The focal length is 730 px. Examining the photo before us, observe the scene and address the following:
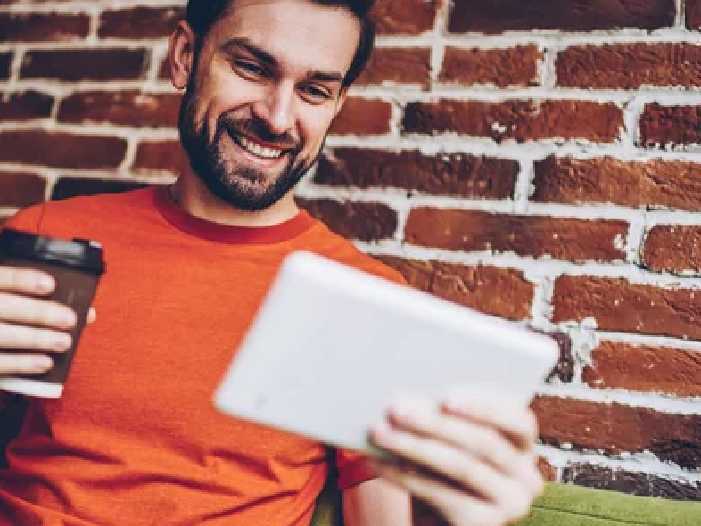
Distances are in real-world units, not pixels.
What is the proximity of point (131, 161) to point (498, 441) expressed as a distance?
1015mm

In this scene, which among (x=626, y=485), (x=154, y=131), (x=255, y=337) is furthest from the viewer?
(x=154, y=131)

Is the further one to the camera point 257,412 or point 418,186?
point 418,186

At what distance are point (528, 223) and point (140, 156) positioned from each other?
0.73 m

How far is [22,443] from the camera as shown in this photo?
98 centimetres

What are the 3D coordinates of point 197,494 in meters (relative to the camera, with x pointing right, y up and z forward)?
(-0.20, -0.30, 0.92)

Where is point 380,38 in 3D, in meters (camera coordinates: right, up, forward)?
(0.05, 0.39, 1.28)

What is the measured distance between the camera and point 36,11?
149 centimetres

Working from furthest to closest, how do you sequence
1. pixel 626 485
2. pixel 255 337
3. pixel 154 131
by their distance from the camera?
pixel 154 131 → pixel 626 485 → pixel 255 337

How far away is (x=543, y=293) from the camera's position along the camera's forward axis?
1146mm

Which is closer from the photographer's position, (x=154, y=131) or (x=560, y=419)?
(x=560, y=419)

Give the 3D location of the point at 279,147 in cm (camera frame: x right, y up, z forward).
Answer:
(-11, 18, 112)

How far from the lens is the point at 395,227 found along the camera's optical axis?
123cm

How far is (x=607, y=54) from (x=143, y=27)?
85 cm

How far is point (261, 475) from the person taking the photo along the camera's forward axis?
96 cm

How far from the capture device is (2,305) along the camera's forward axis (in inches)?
23.6

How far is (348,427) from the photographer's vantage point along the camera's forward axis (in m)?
0.56

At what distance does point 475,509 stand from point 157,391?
49 cm

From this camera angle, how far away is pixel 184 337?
0.98 m

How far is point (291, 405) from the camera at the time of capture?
541 millimetres

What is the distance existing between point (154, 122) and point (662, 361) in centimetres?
96

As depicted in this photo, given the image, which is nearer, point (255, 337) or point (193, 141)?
point (255, 337)

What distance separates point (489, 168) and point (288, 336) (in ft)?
2.47
